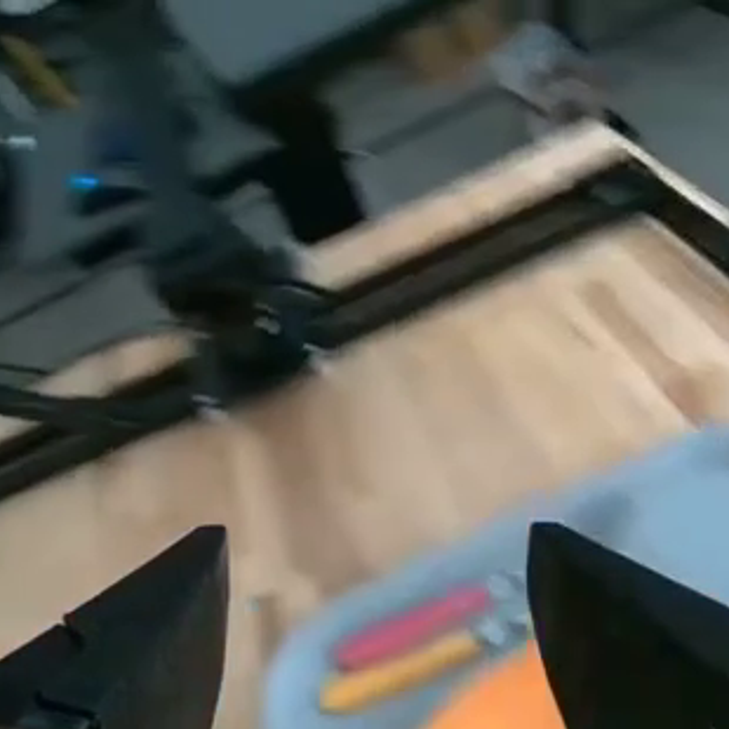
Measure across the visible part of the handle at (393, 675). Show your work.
Physical size ≈ 9.8 cm
Edges: (319, 703), (478, 644)
Apparent size = √((478 - 319)² + (703 - 644)²) = 170 px
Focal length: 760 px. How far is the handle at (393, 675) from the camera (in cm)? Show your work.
Depth = focal length × physical size / apparent size = 760 × 9.8 / 170 = 43.8 cm
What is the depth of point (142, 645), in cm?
6.8
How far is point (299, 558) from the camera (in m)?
0.54
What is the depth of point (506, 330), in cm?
62.5
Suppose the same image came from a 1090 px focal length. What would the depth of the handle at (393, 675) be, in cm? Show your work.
Depth = focal length × physical size / apparent size = 1090 × 9.8 / 170 = 62.8 cm
